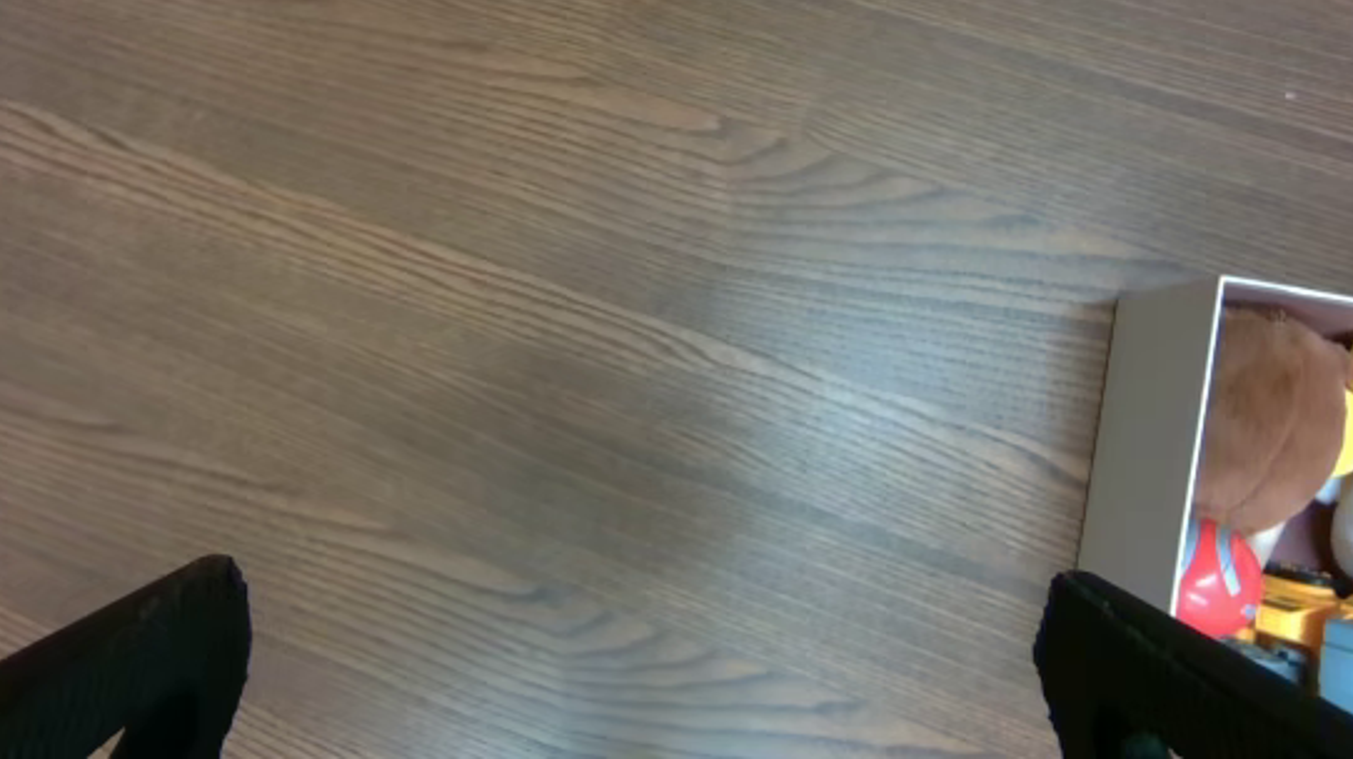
### Tell me the distance between the camera and the red ball seen at (1221, 570). [inches]
14.4

### what length is the brown plush seen at (1281, 370)
[inches]
3.8

### Tell me how far it is between the brown plush seen at (1281, 370) and the red ball seen at (1221, 570). [inches]
3.7

